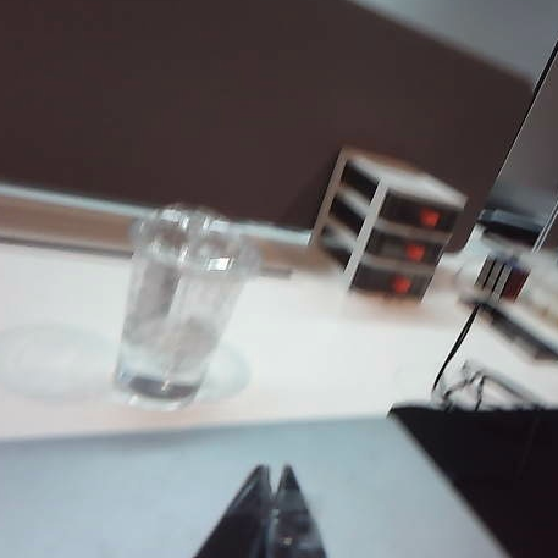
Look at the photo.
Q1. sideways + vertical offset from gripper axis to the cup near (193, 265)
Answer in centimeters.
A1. Left by 8.0 centimeters and down by 9.4 centimeters

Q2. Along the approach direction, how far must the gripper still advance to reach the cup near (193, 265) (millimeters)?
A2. 249 millimeters

